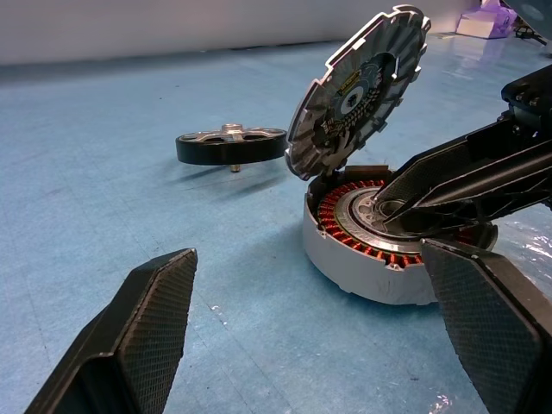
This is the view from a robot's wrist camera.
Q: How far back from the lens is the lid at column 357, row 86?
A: 16.3 centimetres
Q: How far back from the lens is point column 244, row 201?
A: 23.6 centimetres
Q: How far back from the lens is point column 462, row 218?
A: 13.6 centimetres
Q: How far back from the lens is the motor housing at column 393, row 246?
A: 15.4 centimetres
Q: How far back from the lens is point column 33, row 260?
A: 18.1 centimetres
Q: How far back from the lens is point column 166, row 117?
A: 34.9 centimetres
